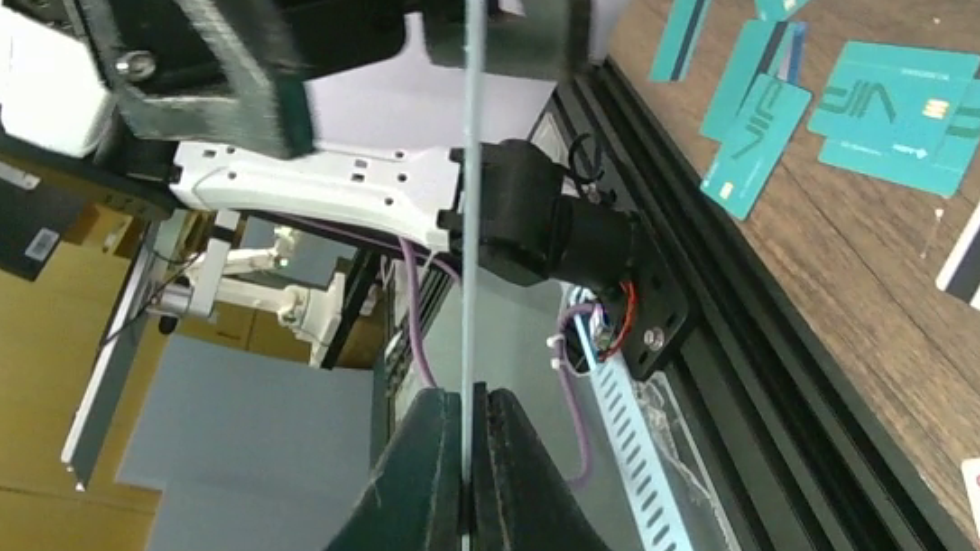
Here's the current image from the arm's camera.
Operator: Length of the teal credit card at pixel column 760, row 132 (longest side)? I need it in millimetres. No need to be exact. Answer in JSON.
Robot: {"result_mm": 86}
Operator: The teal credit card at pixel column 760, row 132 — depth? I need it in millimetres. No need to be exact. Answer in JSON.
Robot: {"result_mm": 440}
